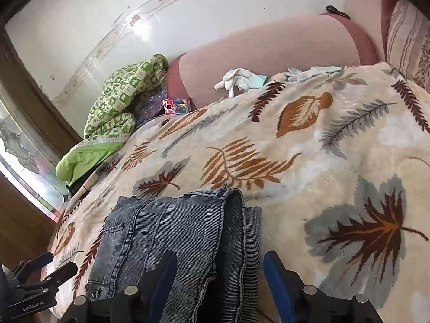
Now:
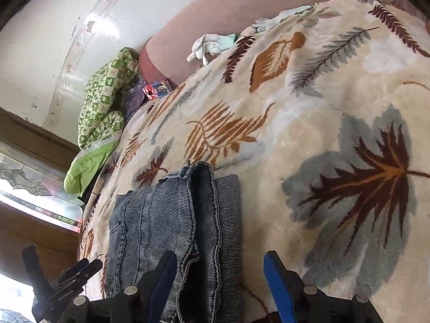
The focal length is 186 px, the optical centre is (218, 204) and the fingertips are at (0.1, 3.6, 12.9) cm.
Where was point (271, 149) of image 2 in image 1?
[296, 193]
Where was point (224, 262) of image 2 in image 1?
[246, 284]
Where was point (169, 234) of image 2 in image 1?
[187, 248]
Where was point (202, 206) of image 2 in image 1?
[226, 229]
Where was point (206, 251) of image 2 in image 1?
[225, 272]
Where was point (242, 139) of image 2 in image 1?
[266, 178]
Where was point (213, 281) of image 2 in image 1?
[235, 300]
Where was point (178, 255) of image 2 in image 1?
[197, 271]
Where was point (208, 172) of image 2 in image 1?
[239, 199]
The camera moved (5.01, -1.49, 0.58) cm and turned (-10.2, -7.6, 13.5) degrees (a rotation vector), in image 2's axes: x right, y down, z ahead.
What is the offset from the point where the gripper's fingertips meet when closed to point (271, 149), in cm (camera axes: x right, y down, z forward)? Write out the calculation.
In image 1: (296, 193)
Lens distortion: small
Corrected for the turn = (296, 193) rotated by (10.2, 7.6, -13.5) degrees = (321, 134)
Disparity in x = 321 - 271 = 50 px
Pixels from centre = 321 - 218 = 103 px
Depth = (focal length · move right - pixels from centre · move ahead) / disparity = (186 · 5.01 - 103 · 0.58) / 50 = (931.86 - 59.74) / 50 = 872.12 / 50 = 17.4 cm
Right of the camera ≈ 5.2 cm
Down from the camera ≈ -5.4 cm
Offset = (right, down, depth) - fingertips = (5.2, -5.4, 17.4) - (0.1, 3.6, 12.9) = (5.1, -9.0, 4.5) cm
Would the fingertips close on that exact spot? no
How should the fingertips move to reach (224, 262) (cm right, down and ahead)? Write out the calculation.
In image 1: (246, 284)
Lens distortion: small
Corrected for the turn = (246, 284) rotated by (10.2, 7.6, -13.5) degrees = (283, 238)
Disparity in x = 283 - 224 = 59 px
Pixels from centre = 283 - 218 = 65 px
Depth = (focal length · move right - pixels from centre · move ahead) / disparity = (186 · 5.01 - 65 · 0.58) / 59 = (931.86 - 37.7) / 59 = 894.16 / 59 = 15.2 cm
Right of the camera ≈ 0.5 cm
Down from the camera ≈ 4.9 cm
Offset = (right, down, depth) - fingertips = (0.5, 4.9, 15.2) - (0.1, 3.6, 12.9) = (0.4, 1.3, 2.3) cm
Would the fingertips close on that exact spot? no
